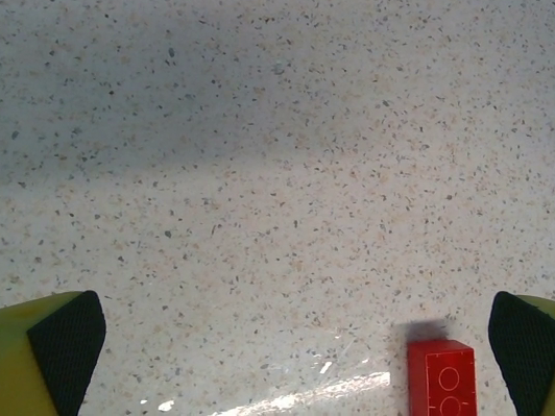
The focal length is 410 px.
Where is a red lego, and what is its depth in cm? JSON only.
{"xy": [440, 364], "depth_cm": 22.9}
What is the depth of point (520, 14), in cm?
29.3
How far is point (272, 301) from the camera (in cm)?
23.4
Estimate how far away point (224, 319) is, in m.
0.23
